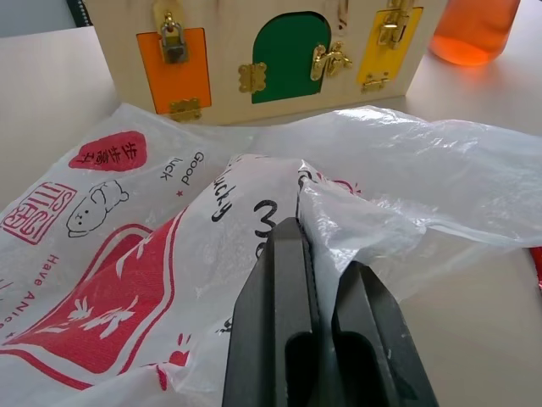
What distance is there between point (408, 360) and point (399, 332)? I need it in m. 0.005 m.
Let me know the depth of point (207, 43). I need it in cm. 23.7 cm.
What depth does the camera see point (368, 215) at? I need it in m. 0.081 m.
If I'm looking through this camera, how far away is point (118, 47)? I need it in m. 0.218 m.
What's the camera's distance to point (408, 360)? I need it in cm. 5.8 cm.
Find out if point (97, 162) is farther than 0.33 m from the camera No.
